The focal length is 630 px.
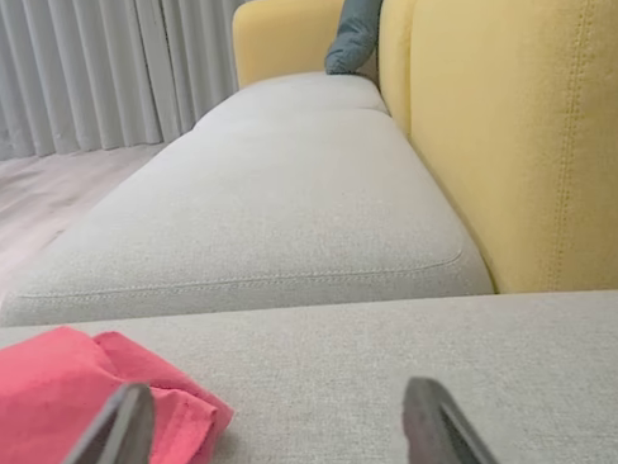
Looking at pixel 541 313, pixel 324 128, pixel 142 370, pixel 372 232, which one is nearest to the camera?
pixel 142 370

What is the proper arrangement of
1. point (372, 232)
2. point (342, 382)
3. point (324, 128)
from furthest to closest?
point (324, 128) → point (372, 232) → point (342, 382)

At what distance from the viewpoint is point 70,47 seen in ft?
12.514

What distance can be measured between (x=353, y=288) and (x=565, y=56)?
271 mm

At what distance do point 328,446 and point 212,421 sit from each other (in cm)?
7.4

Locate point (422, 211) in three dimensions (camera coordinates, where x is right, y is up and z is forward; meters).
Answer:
(0.134, 0.022, 0.773)

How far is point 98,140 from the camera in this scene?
13.021ft

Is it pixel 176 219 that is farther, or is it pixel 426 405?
pixel 176 219

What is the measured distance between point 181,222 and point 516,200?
37.5cm

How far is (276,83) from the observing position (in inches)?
102.48

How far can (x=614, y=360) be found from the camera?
34.7cm

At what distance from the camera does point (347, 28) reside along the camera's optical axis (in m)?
2.517

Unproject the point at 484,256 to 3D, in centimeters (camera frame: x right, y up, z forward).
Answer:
(20.4, -3.1, 75.1)

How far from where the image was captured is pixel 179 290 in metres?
0.654

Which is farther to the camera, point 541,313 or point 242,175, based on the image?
point 242,175

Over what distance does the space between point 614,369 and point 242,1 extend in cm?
371.3

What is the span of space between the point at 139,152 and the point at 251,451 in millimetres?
3533

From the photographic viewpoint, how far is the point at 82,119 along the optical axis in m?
3.928

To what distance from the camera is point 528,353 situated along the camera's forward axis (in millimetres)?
362

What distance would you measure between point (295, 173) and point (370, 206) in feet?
0.669

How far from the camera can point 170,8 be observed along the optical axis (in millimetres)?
3774

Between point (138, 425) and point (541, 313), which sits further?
point (541, 313)

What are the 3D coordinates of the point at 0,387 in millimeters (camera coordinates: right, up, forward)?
(-125, -62, 239)
